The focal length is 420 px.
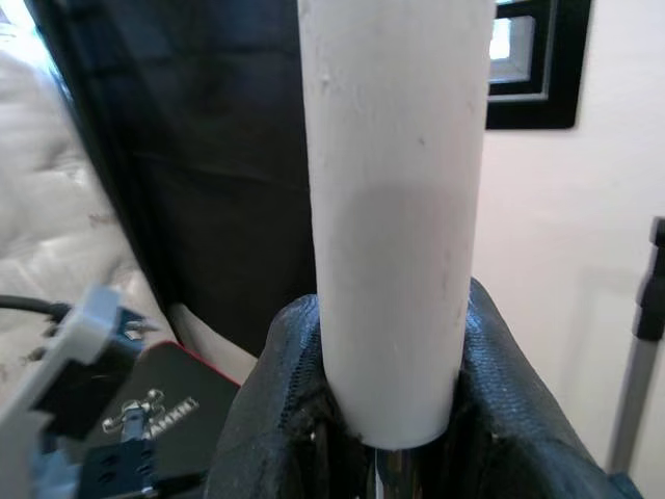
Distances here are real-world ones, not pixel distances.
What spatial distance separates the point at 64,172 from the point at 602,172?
2.943 feet

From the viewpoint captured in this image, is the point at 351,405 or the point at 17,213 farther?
the point at 17,213

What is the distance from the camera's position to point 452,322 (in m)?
0.061

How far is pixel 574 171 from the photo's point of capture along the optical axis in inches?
19.35

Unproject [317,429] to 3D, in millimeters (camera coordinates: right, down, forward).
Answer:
(-2, 27, 60)

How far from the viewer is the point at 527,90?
0.472 meters

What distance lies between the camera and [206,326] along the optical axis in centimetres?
97.8

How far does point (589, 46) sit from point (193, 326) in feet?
3.034

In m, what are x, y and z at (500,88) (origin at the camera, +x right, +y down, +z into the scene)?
(0.196, -0.181, 0.487)

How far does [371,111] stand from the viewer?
0.178 feet

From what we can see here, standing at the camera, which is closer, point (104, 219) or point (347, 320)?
point (347, 320)

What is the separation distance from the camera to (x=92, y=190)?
84.1 cm

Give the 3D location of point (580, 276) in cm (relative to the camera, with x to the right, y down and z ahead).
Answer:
(32.2, 4.2, 54.3)

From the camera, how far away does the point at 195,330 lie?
1007mm

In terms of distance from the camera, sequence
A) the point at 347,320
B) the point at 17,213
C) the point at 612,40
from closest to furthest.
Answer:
the point at 347,320, the point at 612,40, the point at 17,213

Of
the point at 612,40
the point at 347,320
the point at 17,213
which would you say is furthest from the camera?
the point at 17,213

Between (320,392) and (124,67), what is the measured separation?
0.884 metres

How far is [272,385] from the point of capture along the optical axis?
0.064m

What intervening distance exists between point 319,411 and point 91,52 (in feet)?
3.111

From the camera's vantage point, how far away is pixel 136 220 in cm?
88.4

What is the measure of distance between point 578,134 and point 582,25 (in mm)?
113

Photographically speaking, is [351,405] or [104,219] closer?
[351,405]

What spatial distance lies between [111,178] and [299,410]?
3.001 feet
